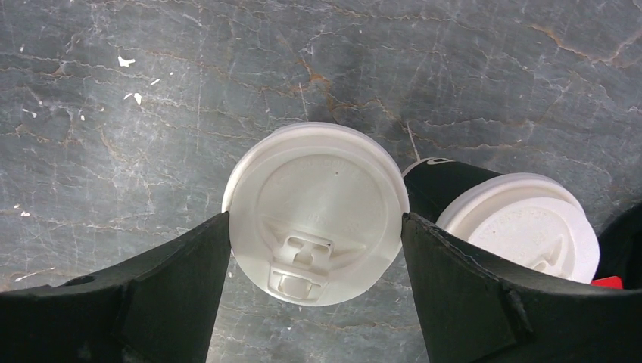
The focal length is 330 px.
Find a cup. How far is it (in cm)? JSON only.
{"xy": [513, 212], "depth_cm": 15.9}
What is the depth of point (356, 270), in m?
0.15
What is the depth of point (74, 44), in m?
0.22
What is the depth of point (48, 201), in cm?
24.9
